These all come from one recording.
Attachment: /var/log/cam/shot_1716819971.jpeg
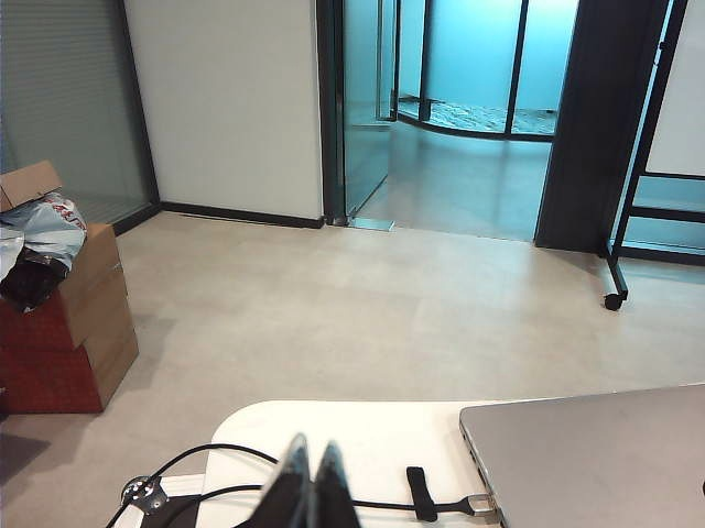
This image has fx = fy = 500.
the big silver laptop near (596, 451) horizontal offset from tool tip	Right: 18.4 cm
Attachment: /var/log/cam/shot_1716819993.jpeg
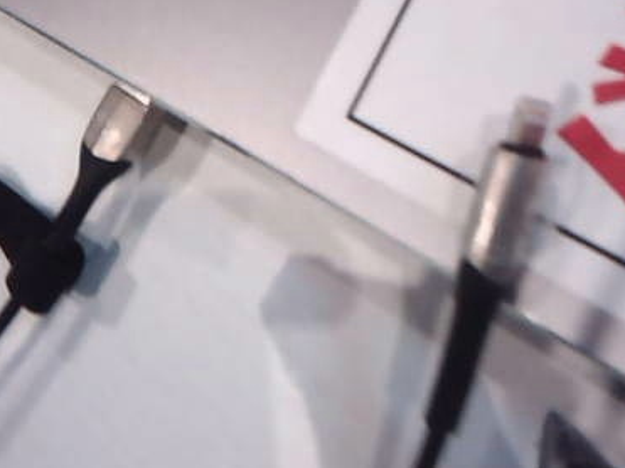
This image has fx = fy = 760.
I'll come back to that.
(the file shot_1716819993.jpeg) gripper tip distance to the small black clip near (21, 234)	10.8 cm
